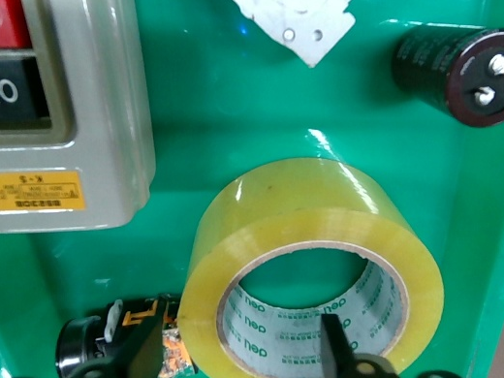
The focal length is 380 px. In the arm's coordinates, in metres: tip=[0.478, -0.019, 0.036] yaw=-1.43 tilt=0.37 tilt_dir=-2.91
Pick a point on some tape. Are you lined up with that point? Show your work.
Tape: pixel (298, 204)
Where the gripper would land: (243, 269)
Offset right in the image ~ 0.023 m
Offset up in the image ~ 0.062 m
Image right, in the arm's axes = (cos(yaw), sin(yaw)) = (cos(-1.43), sin(-1.43)) = (0.140, -0.990)
Image up, in the arm's axes = (-sin(yaw), cos(yaw)) = (0.990, 0.140)
Move = offset right * image right + offset up * image up = 0.023 * (0.140, -0.990) + 0.062 * (0.990, 0.140) = (0.065, -0.014) m
New position = tip + move = (0.478, -0.019) + (0.065, -0.014) = (0.543, -0.033) m
Length of the move = sqrt(0.065**2 + (-0.014)**2) = 0.066 m
Lined up (within 0.02 m)? 0.066 >= 0.02, so no
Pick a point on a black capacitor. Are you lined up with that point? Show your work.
Black capacitor: pixel (477, 73)
Where the gripper would land: (243, 269)
Offset right in the image ~ 0.077 m
Offset up in the image ~ 0.108 m
Image right, in the arm's axes = (cos(yaw), sin(yaw)) = (cos(-1.43), sin(-1.43)) = (0.140, -0.990)
Image up, in the arm's axes = (-sin(yaw), cos(yaw)) = (0.990, 0.140)
Move = offset right * image right + offset up * image up = 0.077 * (0.140, -0.990) + 0.108 * (0.990, 0.140) = (0.118, -0.061) m
New position = tip + move = (0.478, -0.019) + (0.118, -0.061) = (0.596, -0.080) m
Length of the move = sqrt(0.118**2 + (-0.061)**2) = 0.133 m
Lined up (within 0.02 m)? 0.133 >= 0.02, so no
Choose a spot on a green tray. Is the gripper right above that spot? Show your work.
Green tray: pixel (237, 104)
Where the gripper would land: (243, 269)
Offset right in the image ~ 0.002 m
Offset up in the image ~ 0.090 m
Image right, in the arm's axes = (cos(yaw), sin(yaw)) = (cos(-1.43), sin(-1.43)) = (0.140, -0.990)
Image up, in the arm's axes = (-sin(yaw), cos(yaw)) = (0.990, 0.140)
Move = offset right * image right + offset up * image up = 0.002 * (0.140, -0.990) + 0.090 * (0.990, 0.140) = (0.089, 0.011) m
New position = tip + move = (0.478, -0.019) + (0.089, 0.011) = (0.567, -0.008) m
Length of the move = sqrt(0.089**2 + 0.011**2) = 0.090 m
Lined up (within 0.02 m)? 0.090 >= 0.02, so no
